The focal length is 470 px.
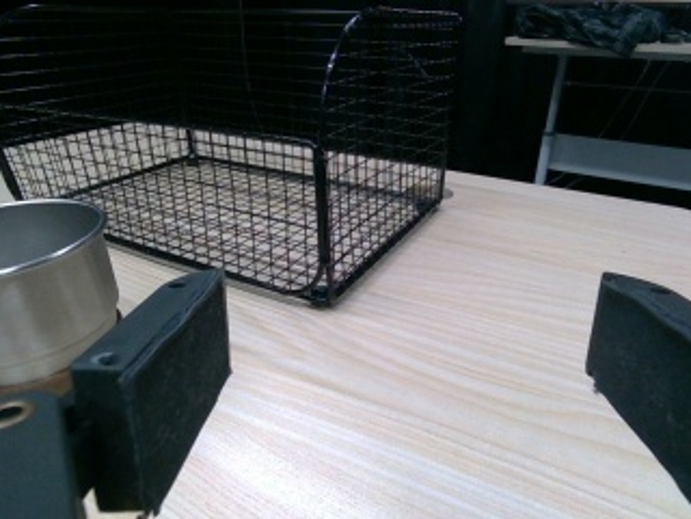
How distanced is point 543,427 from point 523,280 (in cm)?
13.4

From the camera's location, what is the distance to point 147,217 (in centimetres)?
42.1

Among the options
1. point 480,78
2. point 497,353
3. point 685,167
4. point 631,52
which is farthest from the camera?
point 480,78

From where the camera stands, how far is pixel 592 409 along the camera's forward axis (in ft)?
0.687

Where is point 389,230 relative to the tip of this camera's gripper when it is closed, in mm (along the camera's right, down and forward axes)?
(24, -30, 270)

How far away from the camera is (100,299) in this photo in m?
0.203

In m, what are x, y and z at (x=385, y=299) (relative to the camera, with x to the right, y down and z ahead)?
(0.026, 0.025, 0.298)

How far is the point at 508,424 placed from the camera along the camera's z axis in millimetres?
203

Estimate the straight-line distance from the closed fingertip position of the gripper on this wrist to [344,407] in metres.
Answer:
0.122

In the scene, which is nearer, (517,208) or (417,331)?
(417,331)

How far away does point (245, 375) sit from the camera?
239 millimetres

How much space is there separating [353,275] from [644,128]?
6.832ft

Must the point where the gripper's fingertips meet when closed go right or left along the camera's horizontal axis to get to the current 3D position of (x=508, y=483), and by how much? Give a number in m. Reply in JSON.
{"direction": "right", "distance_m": 0.050}

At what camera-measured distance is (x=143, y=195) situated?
470 mm

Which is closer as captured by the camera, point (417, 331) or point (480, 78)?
point (417, 331)

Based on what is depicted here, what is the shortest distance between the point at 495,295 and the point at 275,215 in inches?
8.21

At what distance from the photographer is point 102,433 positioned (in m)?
0.062

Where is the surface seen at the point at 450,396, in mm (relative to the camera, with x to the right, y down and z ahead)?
(50, 65, 220)

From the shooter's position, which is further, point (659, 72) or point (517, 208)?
point (659, 72)

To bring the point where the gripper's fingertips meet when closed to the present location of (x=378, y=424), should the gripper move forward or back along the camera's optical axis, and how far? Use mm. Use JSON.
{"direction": "forward", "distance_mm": 95}

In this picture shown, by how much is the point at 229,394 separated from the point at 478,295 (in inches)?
6.49

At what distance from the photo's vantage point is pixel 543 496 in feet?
0.564

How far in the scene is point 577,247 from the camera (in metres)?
0.360

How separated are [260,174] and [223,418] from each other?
360mm

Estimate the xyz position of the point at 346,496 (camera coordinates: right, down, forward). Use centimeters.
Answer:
(0.1, 8.9, 17.5)

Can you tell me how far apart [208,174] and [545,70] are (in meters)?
1.836

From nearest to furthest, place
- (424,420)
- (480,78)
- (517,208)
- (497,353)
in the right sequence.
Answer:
(424,420)
(497,353)
(517,208)
(480,78)
